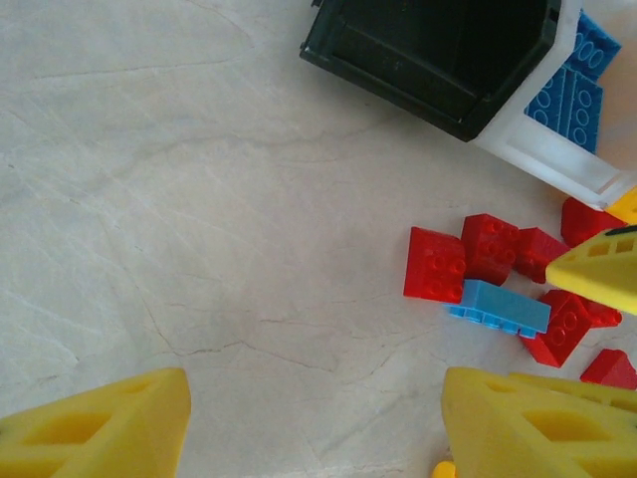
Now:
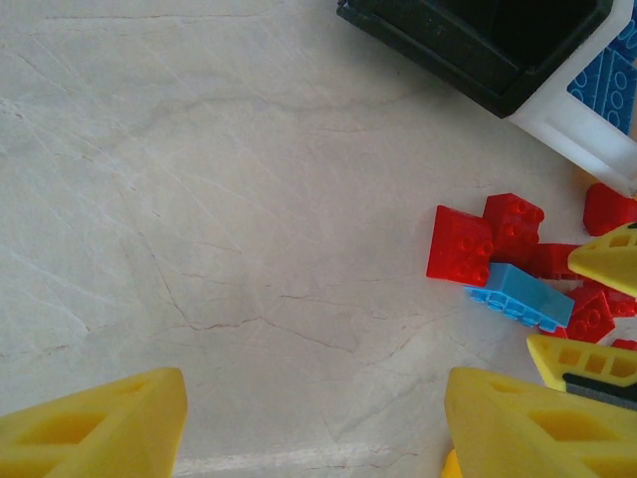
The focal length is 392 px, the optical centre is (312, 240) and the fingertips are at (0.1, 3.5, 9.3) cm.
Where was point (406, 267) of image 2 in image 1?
[382, 288]
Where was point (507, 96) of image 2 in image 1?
[467, 121]
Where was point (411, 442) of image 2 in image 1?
[396, 458]
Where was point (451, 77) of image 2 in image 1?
[412, 107]
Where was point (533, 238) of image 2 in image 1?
[510, 254]
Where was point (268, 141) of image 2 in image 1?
[243, 176]
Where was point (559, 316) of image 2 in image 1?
[538, 324]
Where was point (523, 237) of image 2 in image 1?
[499, 254]
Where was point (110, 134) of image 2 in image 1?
[95, 178]
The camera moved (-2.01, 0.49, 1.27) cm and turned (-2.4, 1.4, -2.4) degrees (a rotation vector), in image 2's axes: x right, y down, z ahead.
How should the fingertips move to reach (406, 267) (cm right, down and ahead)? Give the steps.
In image 1: (382, 288)
Lens distortion: small
Without the rotation = (382, 288) rotated by (2.4, -1.4, 2.4) degrees = (370, 274)
Disparity in x = 370 - 406 = -36 px
Pixels from centre = 370 - 312 = 58 px
Depth = (focal length * move right - pixels from centre * move ahead) / disparity = (392 * (-2.01) - 58 * 1.27) / (-36) = (-787.92 - 73.66) / (-36) = -861.58 / (-36) = 23.9 cm
Right of the camera = (x - centre x) * depth / focal length = (406 - 312) * 23.9 / 392 = 5.7 cm
Down from the camera = (y - centre y) * depth / focal length = (267 - 240) * 23.9 / 392 = 1.6 cm
Offset = (right, down, depth) - fingertips = (5.7, 1.6, 23.9) - (0.1, 3.5, 9.3) = (5.6, -1.9, 14.6) cm
Between the fingers? no
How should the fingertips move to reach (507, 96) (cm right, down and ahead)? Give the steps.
In image 1: (467, 121)
Lens distortion: small
Without the rotation = (467, 121) rotated by (2.4, -1.4, 2.4) degrees = (463, 111)
Disparity in x = 463 - 507 = -44 px
Pixels from centre = 463 - 312 = 151 px
Depth = (focal length * move right - pixels from centre * move ahead) / disparity = (392 * (-2.01) - 151 * 1.27) / (-44) = (-787.92 - 191.77) / (-44) = -979.69 / (-44) = 22.3 cm
Right of the camera: about 11.2 cm
Down from the camera: about -8.3 cm
Offset = (right, down, depth) - fingertips = (11.2, -8.3, 22.3) - (0.1, 3.5, 9.3) = (11.1, -11.8, 13.0) cm
Between the fingers? no
